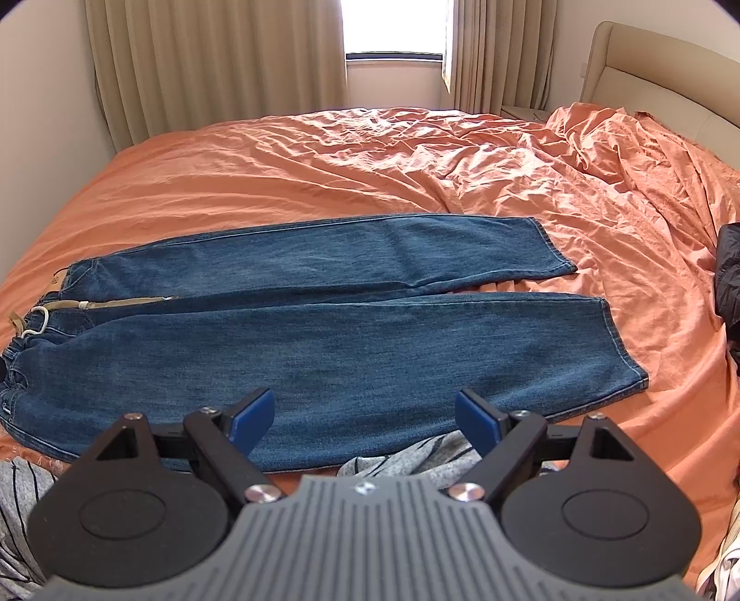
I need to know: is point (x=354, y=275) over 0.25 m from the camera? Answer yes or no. Yes
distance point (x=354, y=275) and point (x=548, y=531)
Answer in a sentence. Point (x=548, y=531) lies at a distance from point (x=354, y=275) of about 0.475 m.
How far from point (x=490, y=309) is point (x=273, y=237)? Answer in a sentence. The direct distance between point (x=273, y=237) and point (x=490, y=309) works out to 0.382 m.
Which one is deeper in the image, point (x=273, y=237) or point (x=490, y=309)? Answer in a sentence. When point (x=490, y=309) and point (x=273, y=237) are compared by camera distance, the farther is point (x=273, y=237).
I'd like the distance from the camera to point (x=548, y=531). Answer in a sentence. The distance from the camera to point (x=548, y=531) comes out to 0.043 m.
